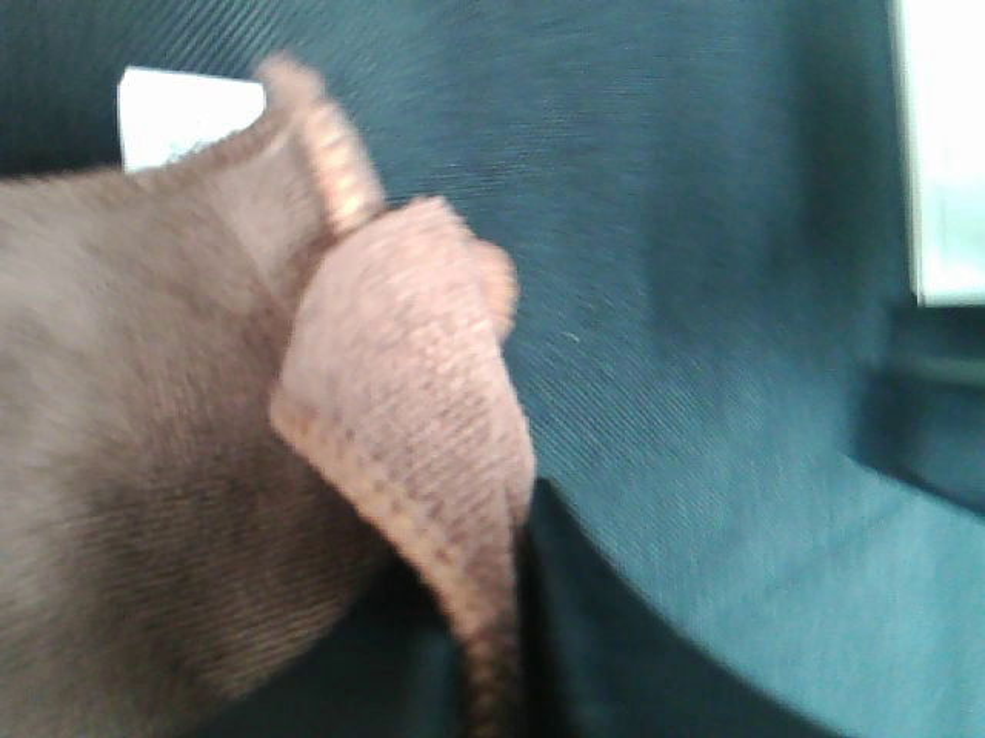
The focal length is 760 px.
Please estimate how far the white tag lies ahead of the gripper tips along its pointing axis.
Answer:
0.052 m
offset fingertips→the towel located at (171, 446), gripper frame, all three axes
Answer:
Left 0.057 m, then up 0.005 m, then forward 0.021 m
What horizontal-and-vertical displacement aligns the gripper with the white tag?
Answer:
Left 0.058 m, then up 0.060 m
